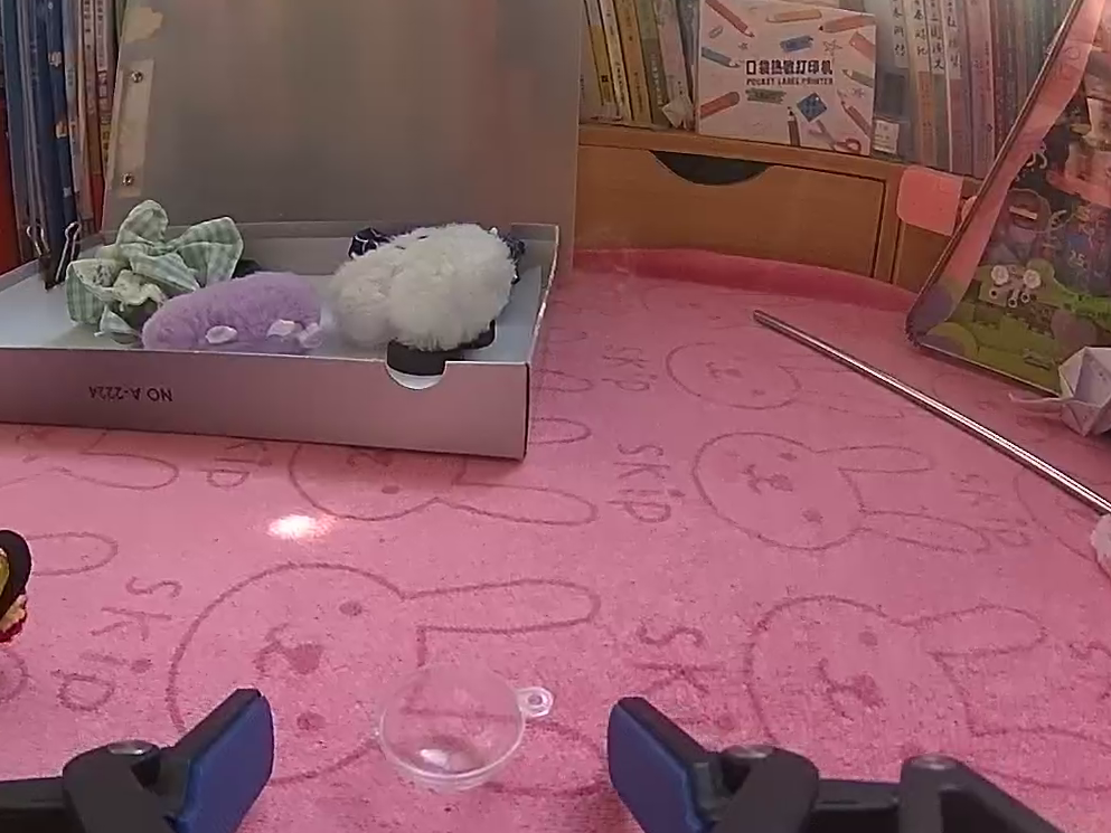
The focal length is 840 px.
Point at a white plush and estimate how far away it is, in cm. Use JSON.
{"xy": [429, 289], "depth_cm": 34.0}
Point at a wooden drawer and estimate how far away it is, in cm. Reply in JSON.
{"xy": [646, 187], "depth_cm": 49.1}
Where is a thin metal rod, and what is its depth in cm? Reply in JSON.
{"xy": [1069, 485], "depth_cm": 27.0}
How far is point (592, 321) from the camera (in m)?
0.421
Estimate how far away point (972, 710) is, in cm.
17.7
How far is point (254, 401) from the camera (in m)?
0.291
